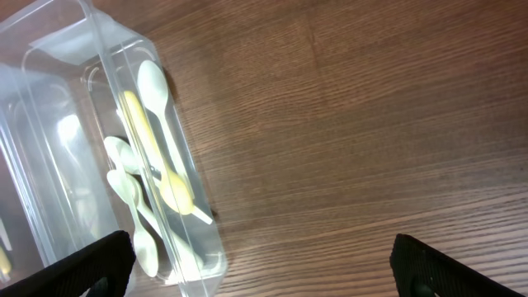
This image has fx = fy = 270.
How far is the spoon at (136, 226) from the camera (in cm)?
32.7
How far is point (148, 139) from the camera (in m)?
0.303
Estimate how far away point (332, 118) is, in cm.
27.0
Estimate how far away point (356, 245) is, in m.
0.277
